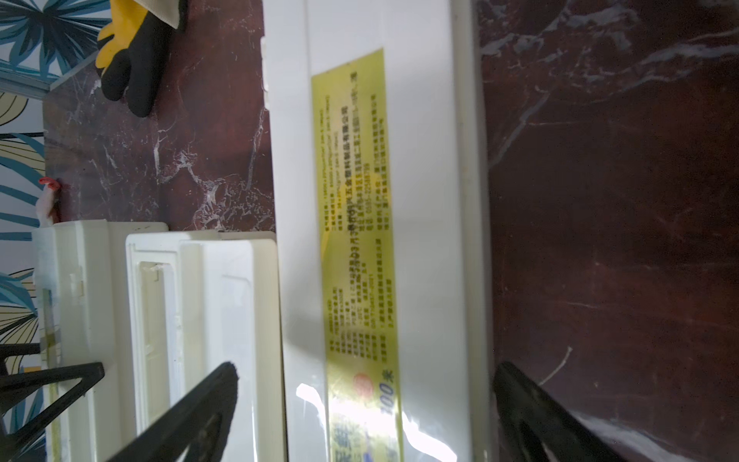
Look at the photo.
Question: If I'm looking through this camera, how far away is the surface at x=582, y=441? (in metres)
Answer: The depth is 0.061 m.

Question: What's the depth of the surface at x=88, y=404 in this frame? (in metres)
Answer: I'd estimate 0.251 m.

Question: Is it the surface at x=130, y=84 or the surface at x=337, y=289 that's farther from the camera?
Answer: The surface at x=130, y=84 is further.

